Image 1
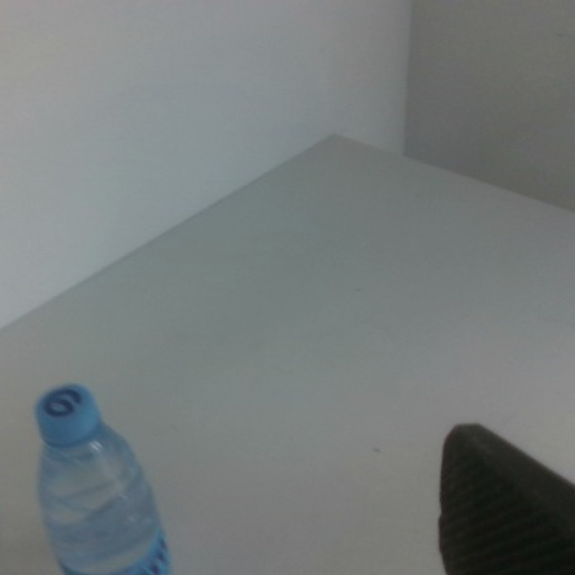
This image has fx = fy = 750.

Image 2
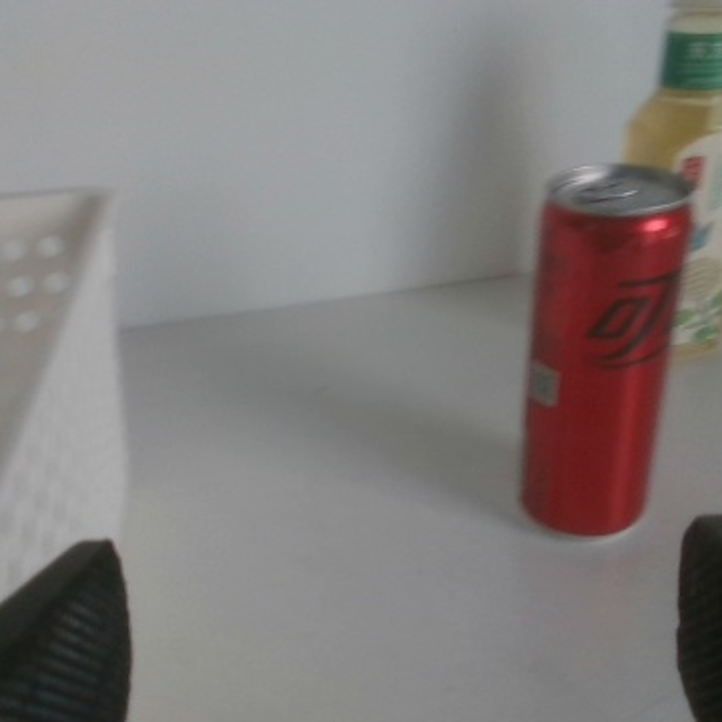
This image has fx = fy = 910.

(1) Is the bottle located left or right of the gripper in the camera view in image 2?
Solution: right
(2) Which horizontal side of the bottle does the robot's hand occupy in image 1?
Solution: right
